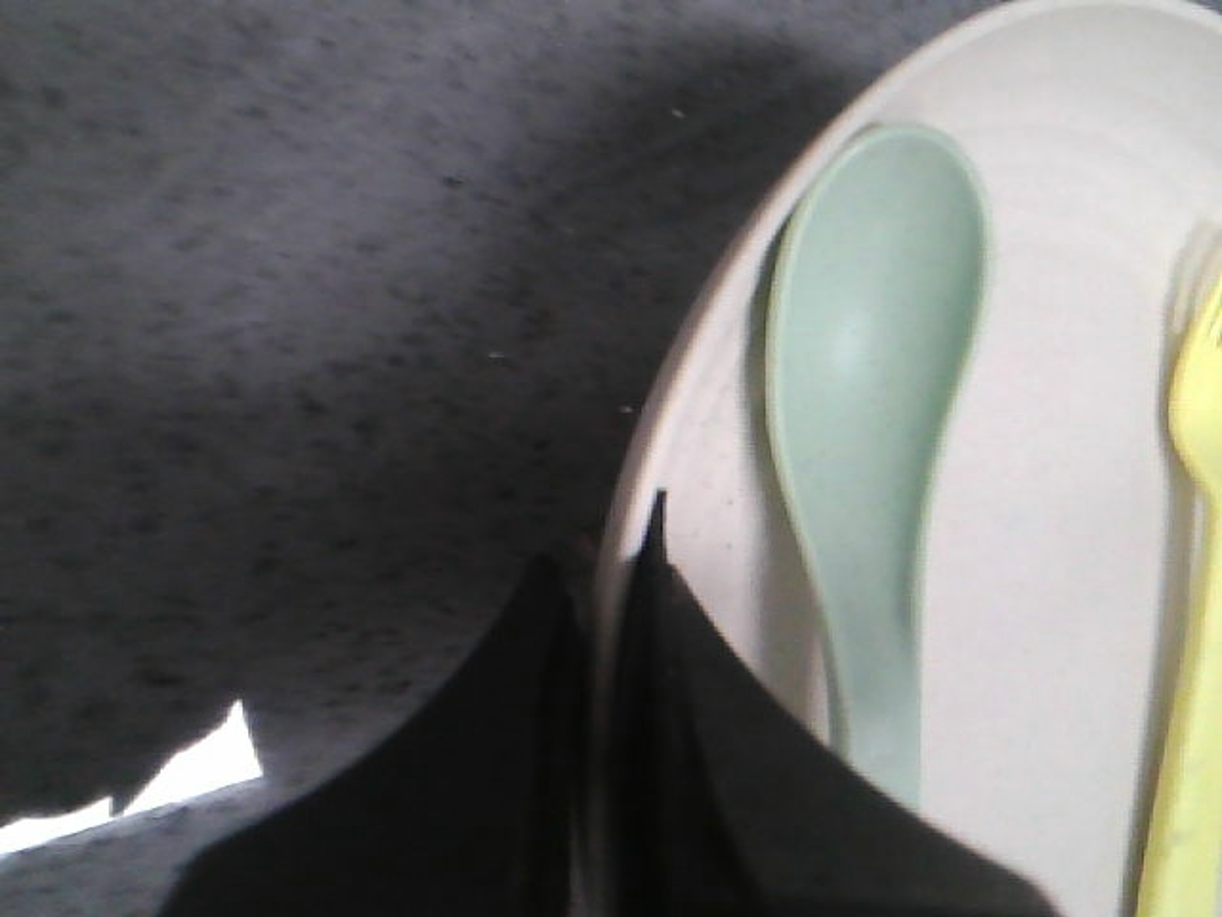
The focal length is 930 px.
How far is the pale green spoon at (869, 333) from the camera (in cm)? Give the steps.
Actual span ≈ 9.2 cm
Opposite edges: (826, 668), (897, 126)
Apparent span = √((897 − 826)² + (668 − 126)²) = 547 px
Depth = focal length × actual span / apparent span = 930 × 9.2 / 547 = 15.6 cm
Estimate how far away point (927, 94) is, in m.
0.156
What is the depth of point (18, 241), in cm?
14.7
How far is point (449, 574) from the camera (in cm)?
18.4
